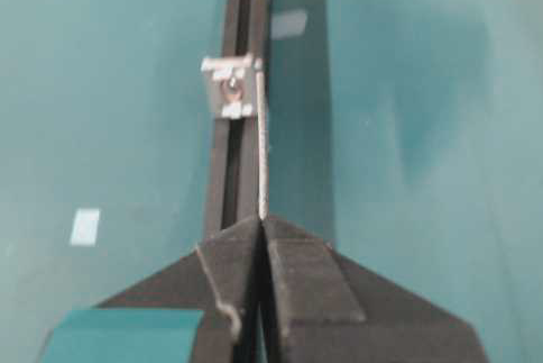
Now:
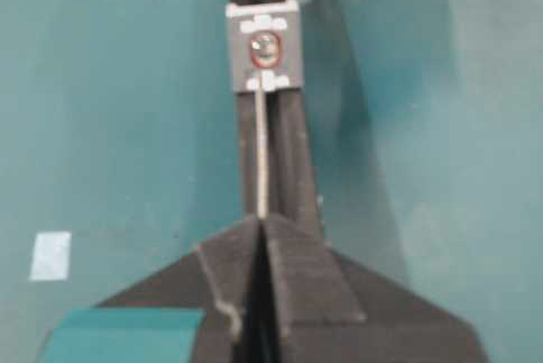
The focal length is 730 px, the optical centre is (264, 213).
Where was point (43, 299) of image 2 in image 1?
[77, 257]
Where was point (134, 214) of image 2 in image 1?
[145, 199]
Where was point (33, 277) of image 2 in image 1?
[71, 241]
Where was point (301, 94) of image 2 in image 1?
[258, 121]
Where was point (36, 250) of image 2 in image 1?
[75, 221]
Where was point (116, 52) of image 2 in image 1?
[146, 72]
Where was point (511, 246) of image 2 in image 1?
[414, 236]
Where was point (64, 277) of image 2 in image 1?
[95, 243]
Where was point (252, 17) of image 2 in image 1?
[221, 68]
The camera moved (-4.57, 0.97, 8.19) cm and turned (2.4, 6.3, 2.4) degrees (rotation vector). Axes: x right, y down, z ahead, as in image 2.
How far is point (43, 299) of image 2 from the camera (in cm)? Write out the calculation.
Match in image 1: (77, 257)
Lens distortion: small
Corrected for the turn = (77, 257) rotated by (-2.4, -6.3, -2.4) degrees = (-9, 300)
Shift in x = -9 - 43 = -52 px
Pixels from centre = -9 - 264 = -273 px
Depth = (focal length · move right - pixels from centre · move ahead) / shift = (730 · (-4.57) - (-273) · 8.19) / (-52) = (-3336.1 - (-2235.87)) / (-52) = -1100.23 / (-52) = 21.2 cm
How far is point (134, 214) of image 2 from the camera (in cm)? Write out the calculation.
Match in image 1: (145, 199)
Lens distortion: small
Corrected for the turn = (145, 199) rotated by (-2.4, -6.3, -2.4) degrees = (61, 236)
Shift in x = 61 - 134 = -73 px
Pixels from centre = 61 - 264 = -203 px
Depth = (focal length · move right - pixels from centre · move ahead) / shift = (730 · (-4.57) - (-203) · 8.19) / (-73) = (-3336.1 - (-1662.57)) / (-73) = -1673.53 / (-73) = 22.9 cm
